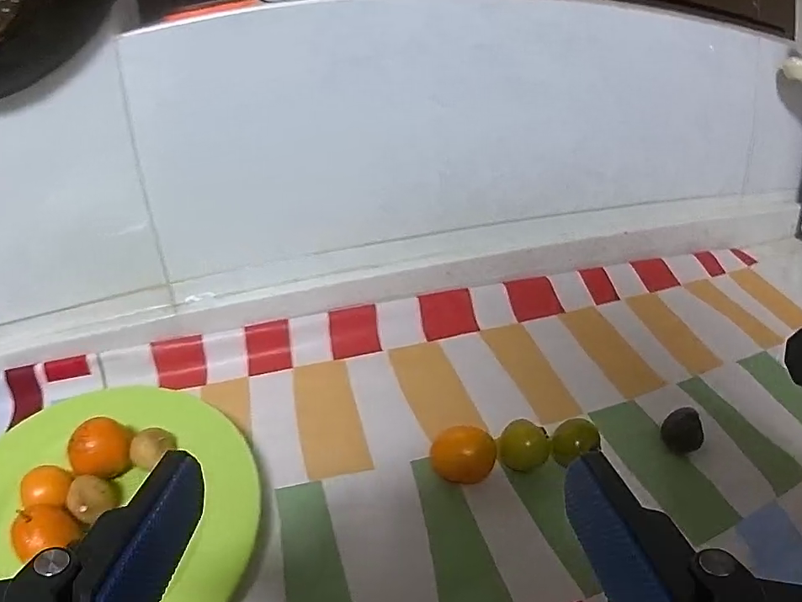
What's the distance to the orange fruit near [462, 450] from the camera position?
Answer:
Close to 26.4 centimetres.
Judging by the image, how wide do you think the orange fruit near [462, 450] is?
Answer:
About 3.6 centimetres.
